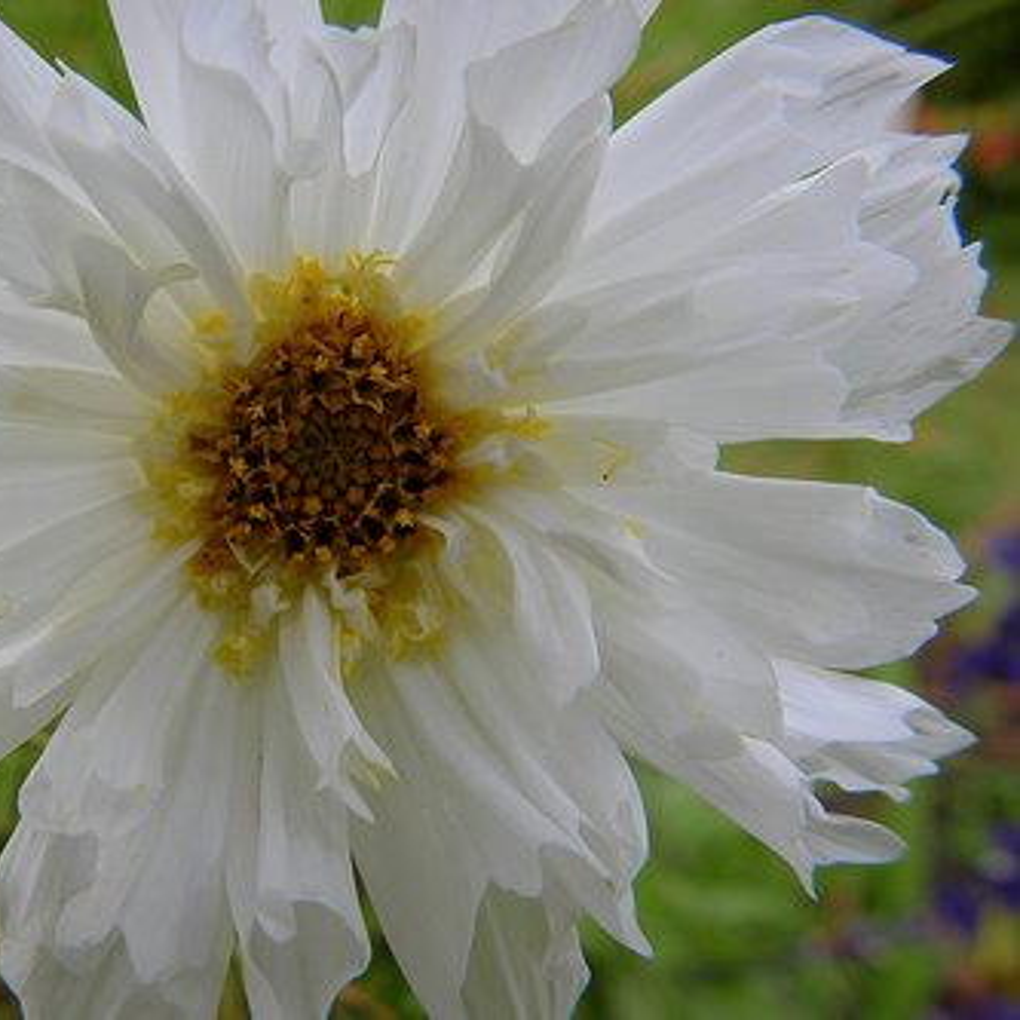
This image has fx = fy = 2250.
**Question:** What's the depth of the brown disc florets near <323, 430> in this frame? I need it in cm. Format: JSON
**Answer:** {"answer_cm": 12.5}

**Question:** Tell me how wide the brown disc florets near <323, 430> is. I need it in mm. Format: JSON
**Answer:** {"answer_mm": 13}

